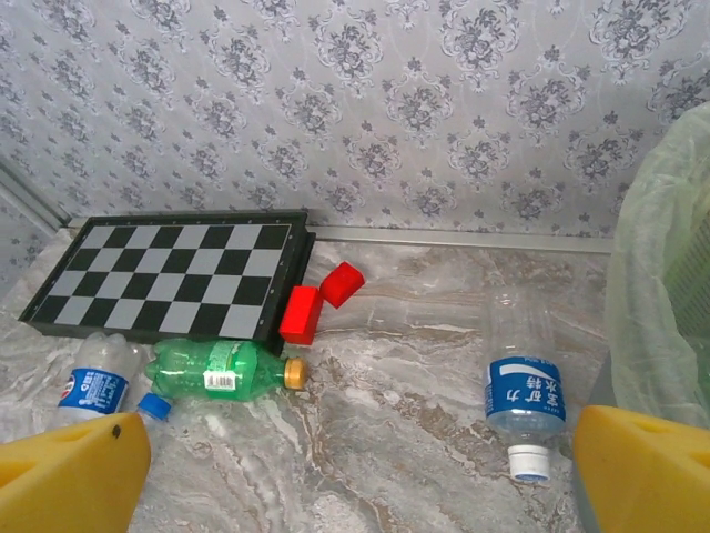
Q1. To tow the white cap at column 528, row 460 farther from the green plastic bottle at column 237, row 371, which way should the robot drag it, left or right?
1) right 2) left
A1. 1)

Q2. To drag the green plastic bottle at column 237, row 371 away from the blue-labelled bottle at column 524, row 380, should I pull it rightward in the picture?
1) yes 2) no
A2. 2)

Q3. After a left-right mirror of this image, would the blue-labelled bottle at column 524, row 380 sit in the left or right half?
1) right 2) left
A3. 2)

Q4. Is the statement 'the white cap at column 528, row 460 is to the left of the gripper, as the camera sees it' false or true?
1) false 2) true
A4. 1)

